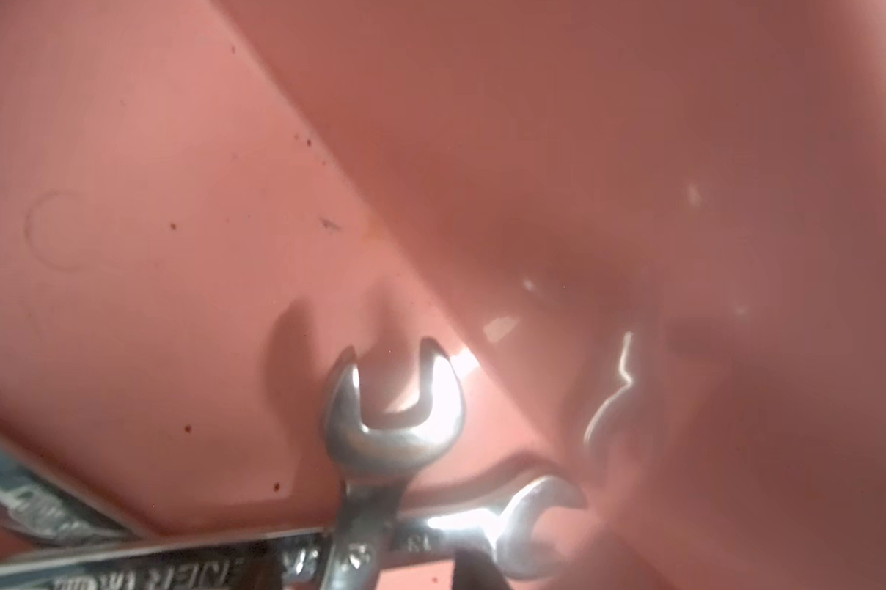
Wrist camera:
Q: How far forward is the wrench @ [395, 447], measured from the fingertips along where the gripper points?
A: ~1.3 centimeters
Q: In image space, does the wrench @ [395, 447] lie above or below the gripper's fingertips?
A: above
